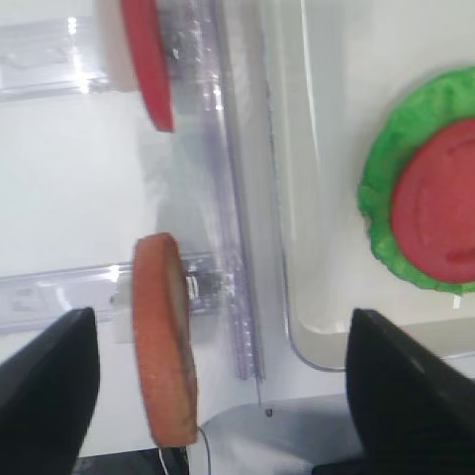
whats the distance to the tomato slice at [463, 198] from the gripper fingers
0.177 metres.
